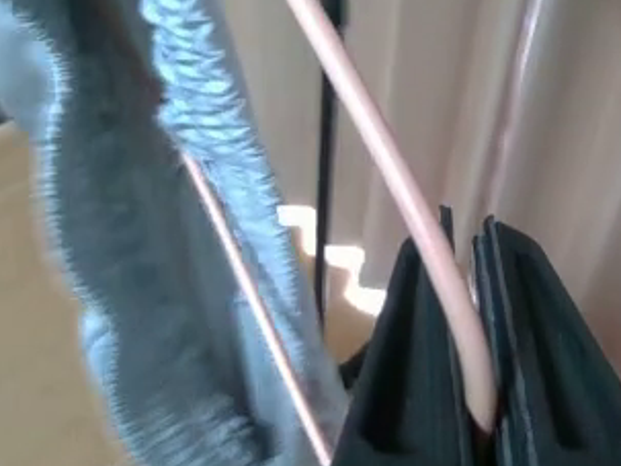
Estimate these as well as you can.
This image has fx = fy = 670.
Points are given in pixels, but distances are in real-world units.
Kindly provide the distance between the spot at pixel (511, 173) and the spot at pixel (78, 438).
Answer: around 87.9 centimetres
Kindly provide the distance between the spot at pixel (15, 438) and the spot at pixel (361, 253).
Answer: around 72.5 centimetres
Kindly provide the distance between the spot at pixel (269, 37) and the spot at pixel (474, 191).
Answer: around 44.9 centimetres
The spot at pixel (15, 438) — depth?
Answer: around 124.6 centimetres
What depth does the camera see the spot at pixel (78, 438) at?
Answer: around 123.6 centimetres
Where along the depth axis is the spot at pixel (361, 253), counting from the camera?
Answer: around 142.4 centimetres
